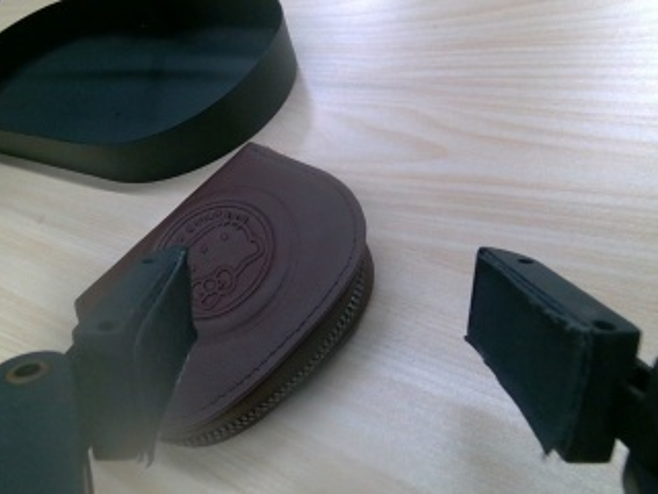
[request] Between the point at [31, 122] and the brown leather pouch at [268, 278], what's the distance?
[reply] About 27.9cm.
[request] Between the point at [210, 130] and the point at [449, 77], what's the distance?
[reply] About 12.3cm.
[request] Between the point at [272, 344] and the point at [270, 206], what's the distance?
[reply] About 5.3cm.
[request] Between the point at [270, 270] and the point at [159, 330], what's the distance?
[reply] About 7.4cm.
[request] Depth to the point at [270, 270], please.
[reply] That's 15.1cm.
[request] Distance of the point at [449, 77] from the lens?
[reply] I'd estimate 23.1cm.
